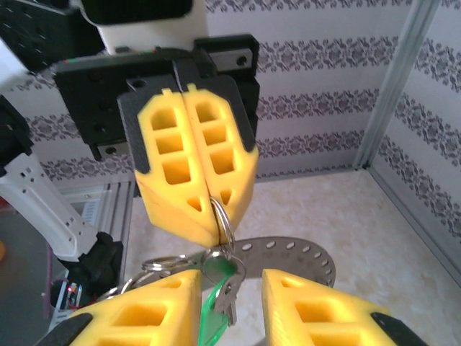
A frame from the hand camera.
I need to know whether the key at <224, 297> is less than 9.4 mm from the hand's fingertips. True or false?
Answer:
False.
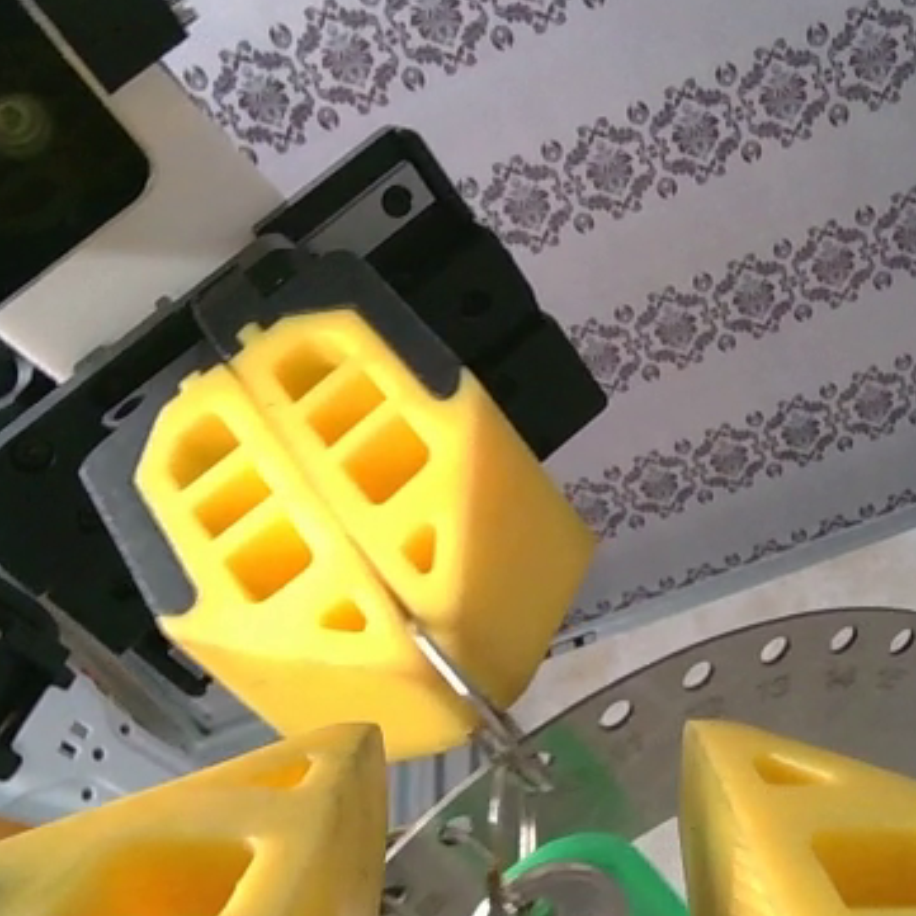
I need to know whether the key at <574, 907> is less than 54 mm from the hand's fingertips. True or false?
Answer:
True.
